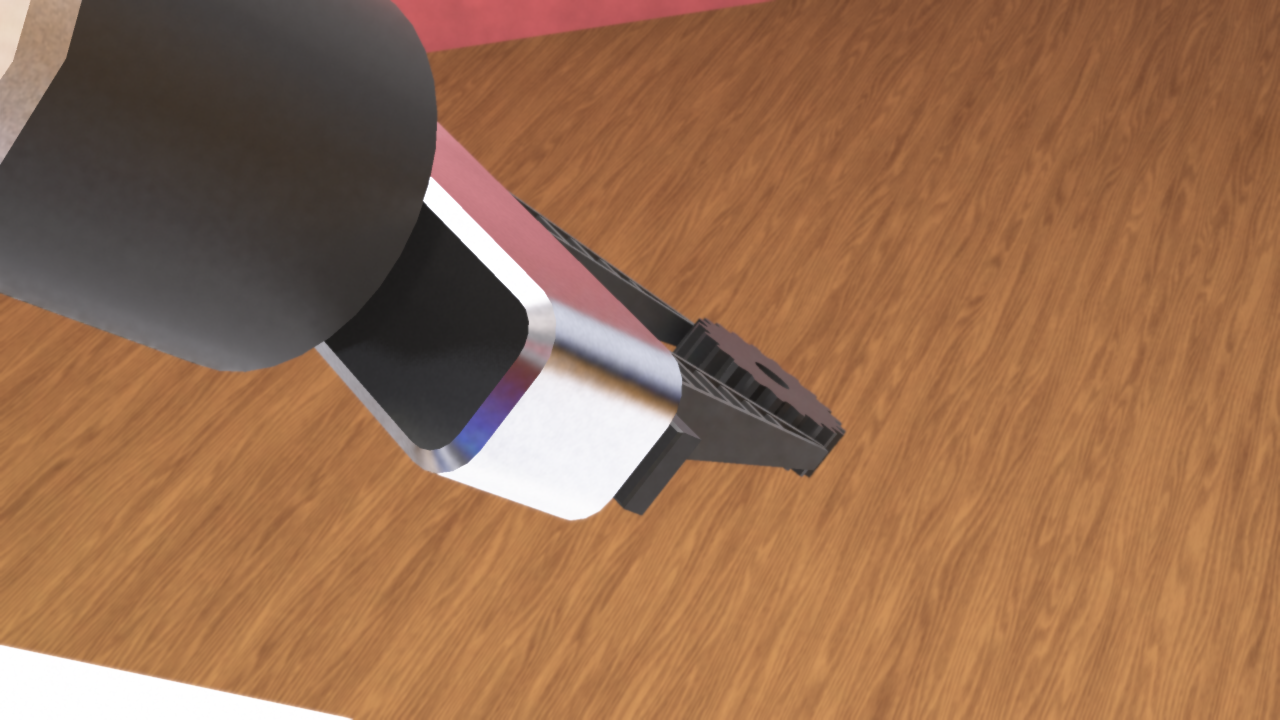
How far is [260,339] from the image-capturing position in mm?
345

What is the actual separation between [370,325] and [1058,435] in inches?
89.45

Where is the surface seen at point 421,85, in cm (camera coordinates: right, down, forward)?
(-3.1, -3.9, 34.7)

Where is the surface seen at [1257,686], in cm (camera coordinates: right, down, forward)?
(54.8, 29.0, 217.8)

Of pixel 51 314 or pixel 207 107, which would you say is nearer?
pixel 207 107

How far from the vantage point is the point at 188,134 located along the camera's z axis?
12.22 inches

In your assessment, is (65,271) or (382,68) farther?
(382,68)

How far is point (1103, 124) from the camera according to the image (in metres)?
3.298

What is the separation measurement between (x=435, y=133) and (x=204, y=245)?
4.2 cm

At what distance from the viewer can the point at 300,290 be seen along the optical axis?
0.338 meters

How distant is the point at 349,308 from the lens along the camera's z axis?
1.135 ft

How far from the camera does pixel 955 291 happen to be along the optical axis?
9.397 feet

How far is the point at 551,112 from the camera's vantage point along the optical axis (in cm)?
334.7

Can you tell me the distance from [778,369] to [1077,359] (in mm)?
2277

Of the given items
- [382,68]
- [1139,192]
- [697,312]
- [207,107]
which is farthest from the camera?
[1139,192]

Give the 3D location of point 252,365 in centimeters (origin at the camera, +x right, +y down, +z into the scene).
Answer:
(-5.6, 0.1, 35.4)

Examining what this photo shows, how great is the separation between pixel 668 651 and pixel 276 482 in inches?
19.55

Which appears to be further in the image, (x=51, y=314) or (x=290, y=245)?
(x=51, y=314)

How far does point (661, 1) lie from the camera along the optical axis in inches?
143.93

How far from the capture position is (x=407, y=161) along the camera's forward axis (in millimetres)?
342

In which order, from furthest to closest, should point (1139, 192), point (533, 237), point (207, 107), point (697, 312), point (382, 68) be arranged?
point (1139, 192)
point (697, 312)
point (533, 237)
point (382, 68)
point (207, 107)
